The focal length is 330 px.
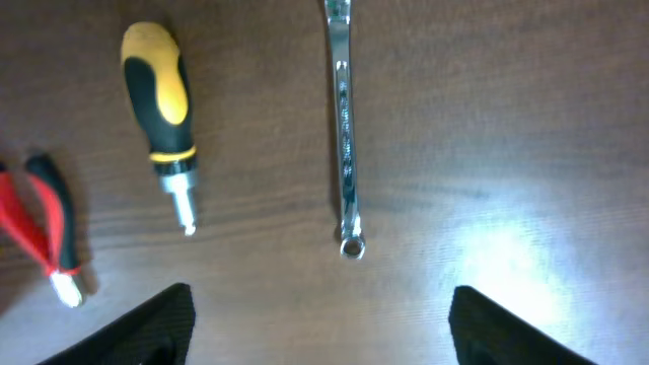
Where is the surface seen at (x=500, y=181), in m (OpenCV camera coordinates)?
(0.104, 0.000, 0.191)

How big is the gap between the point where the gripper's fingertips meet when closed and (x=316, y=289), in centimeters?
13.5

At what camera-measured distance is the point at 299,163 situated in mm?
197

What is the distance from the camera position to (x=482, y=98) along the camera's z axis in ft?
0.581

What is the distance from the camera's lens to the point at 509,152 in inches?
7.29

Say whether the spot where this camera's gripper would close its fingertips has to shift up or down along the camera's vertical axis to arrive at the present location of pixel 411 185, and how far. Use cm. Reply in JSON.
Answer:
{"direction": "up", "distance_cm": 3.3}

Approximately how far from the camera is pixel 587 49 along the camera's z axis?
166 millimetres

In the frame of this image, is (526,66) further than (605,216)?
No

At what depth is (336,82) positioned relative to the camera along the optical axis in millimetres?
178

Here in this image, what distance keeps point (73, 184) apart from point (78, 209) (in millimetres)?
18

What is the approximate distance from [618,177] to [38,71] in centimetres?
34.0

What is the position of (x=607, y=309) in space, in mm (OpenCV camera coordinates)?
(187, 84, 213)

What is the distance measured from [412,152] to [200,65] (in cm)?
12.9

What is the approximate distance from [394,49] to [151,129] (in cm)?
13.3

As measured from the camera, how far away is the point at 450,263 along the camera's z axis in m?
0.210

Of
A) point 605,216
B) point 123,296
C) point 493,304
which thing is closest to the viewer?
point 493,304

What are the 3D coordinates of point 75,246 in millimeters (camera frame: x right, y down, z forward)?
(-172, 46, 228)

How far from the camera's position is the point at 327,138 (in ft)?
0.626

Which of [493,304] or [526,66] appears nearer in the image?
[493,304]

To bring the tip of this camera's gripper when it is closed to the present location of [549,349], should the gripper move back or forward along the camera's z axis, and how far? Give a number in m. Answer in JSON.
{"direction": "back", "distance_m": 0.035}

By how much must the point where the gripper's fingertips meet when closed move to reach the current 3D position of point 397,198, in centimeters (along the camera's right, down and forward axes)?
(4.6, -2.5, 10.4)

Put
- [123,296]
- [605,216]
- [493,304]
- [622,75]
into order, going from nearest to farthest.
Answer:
[493,304]
[622,75]
[605,216]
[123,296]

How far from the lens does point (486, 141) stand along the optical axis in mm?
184

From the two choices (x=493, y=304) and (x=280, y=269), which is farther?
(x=280, y=269)

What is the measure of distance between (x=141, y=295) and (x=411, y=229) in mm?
197

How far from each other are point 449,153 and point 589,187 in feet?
0.274

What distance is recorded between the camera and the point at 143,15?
177 mm
